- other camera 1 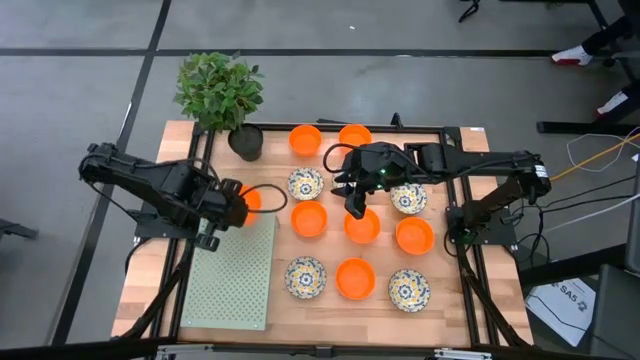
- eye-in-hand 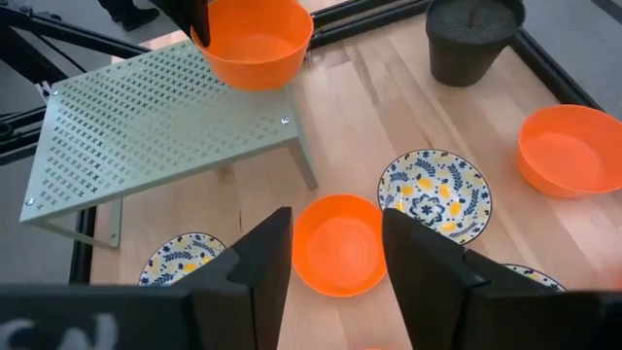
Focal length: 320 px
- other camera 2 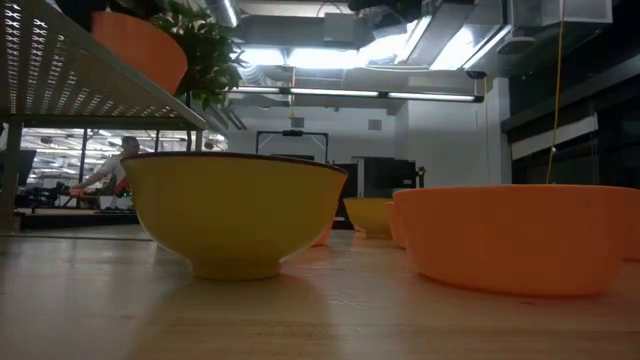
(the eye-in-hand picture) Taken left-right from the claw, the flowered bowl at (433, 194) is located 5.9 inches right.
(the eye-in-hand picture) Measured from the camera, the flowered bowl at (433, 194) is 16.0 inches away.
